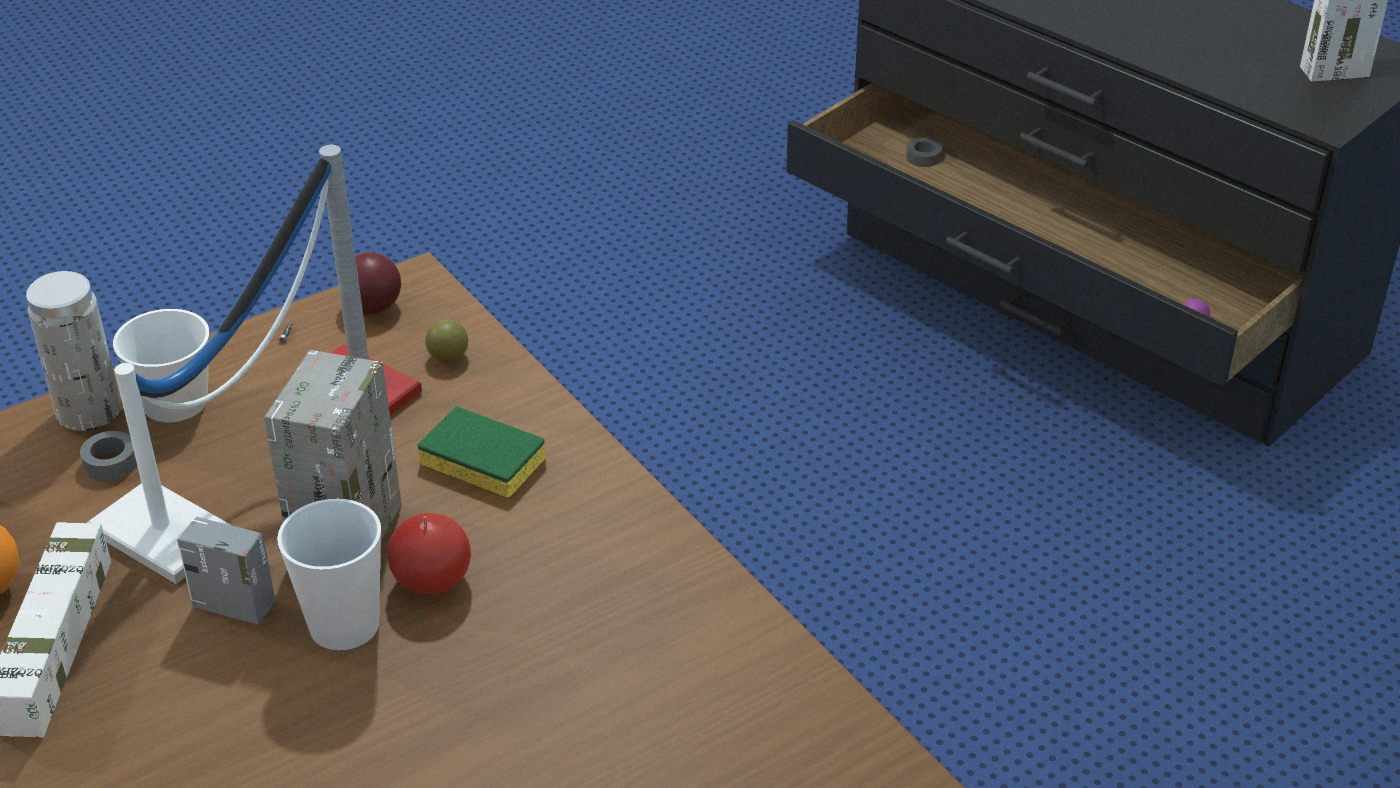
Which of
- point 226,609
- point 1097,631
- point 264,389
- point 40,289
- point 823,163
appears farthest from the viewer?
point 823,163

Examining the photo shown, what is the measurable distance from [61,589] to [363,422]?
0.289 metres

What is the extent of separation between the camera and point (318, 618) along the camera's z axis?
5.494 feet

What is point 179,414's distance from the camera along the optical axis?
1.930 m

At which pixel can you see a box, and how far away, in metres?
[334,436], 1.671 metres

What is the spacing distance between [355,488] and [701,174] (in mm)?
1838

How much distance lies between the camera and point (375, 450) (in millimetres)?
1754

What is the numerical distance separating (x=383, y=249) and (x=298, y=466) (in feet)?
5.364

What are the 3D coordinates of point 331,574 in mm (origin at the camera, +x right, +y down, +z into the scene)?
(-300, 147, 1630)

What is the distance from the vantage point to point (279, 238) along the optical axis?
1.787 meters

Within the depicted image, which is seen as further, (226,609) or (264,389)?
(264,389)

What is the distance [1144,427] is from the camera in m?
2.950

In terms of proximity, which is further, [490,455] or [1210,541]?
[1210,541]

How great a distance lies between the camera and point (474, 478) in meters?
1.856

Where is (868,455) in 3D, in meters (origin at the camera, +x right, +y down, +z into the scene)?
(0.244, 0.089, 2.902)

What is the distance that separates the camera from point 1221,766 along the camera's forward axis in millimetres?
2453

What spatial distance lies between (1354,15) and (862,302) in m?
0.883

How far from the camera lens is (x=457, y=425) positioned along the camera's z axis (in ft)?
6.207

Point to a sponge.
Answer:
(481,451)
